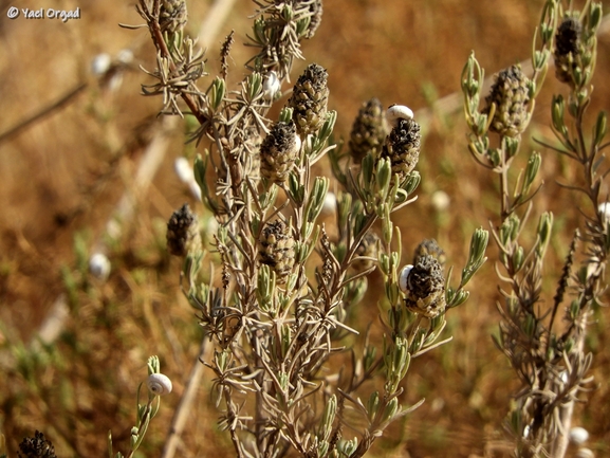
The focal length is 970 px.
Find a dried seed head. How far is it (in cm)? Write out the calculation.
Position in the image: (310, 99)
Endpoints: (303, 138), (315, 63)
Size in pixels = sqrt((315 - 303)^2 + (138 - 63)^2) = 76 px
Physical size ≈ 2.4 cm
Distance from the camera = focal length * physical size / size in pixels = 970 * 2.4 / 76 = 30.6 cm
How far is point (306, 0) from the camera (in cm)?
32.8
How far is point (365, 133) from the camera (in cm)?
36.4
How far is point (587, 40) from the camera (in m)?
0.36
